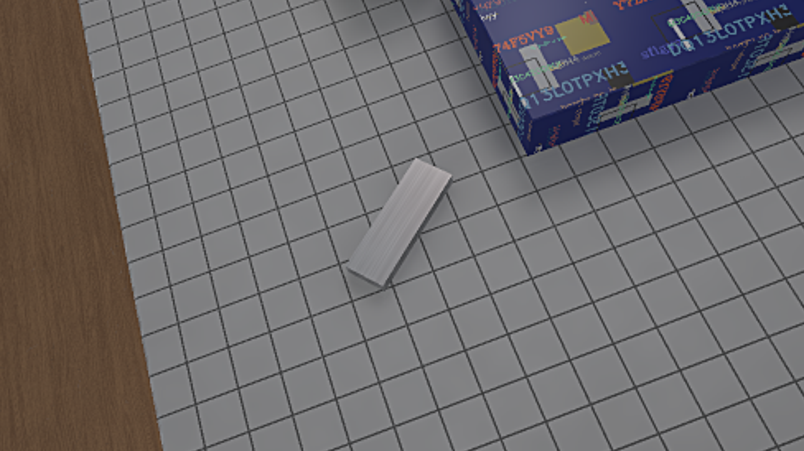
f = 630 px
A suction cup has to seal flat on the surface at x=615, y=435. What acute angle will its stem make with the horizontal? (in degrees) About 90°.
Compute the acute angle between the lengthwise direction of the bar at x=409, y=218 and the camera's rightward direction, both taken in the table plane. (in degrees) About 59°.
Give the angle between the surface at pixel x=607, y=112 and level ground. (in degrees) About 90°.
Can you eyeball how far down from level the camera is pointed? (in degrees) About 64°.
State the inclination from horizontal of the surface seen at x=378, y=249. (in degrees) About 0°.
